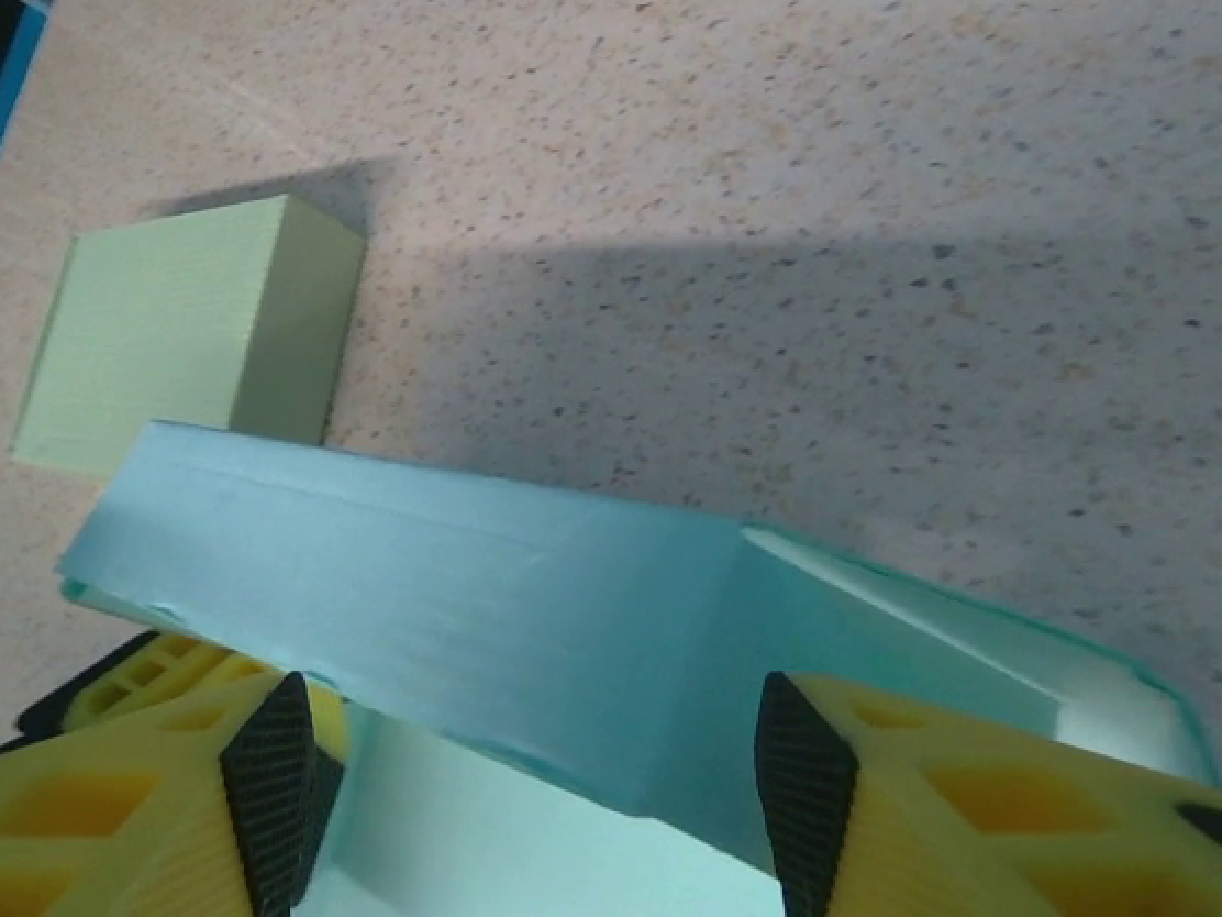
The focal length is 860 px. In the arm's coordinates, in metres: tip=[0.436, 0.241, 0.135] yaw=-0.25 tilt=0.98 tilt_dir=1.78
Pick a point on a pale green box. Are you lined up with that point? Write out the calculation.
Pale green box: at (203, 317)
Where the gripper would land if it went straight down: (594, 719)
Error right in the image ≈ -0.190 m
Error up in the image ≈ 0.137 m
Image right, in the arm's axes = (cos(yaw), sin(yaw)) = (cos(-0.25), sin(-0.25)) = (0.969, -0.247)
Image up, in the arm's axes = (-sin(yaw), cos(yaw)) = (0.247, 0.969)
Move = error right × image right + error up × image up = -0.190 × (0.969, -0.247) + 0.137 × (0.247, 0.969) = (-0.150, 0.180) m
Target = tip + move = (0.436, 0.241) + (-0.150, 0.180) = (0.286, 0.421) m
Length of the move = √((-0.150)² + 0.180²) = 0.234 m
Lined up (within 0.02 m)? 0.234 ≥ 0.02, so no
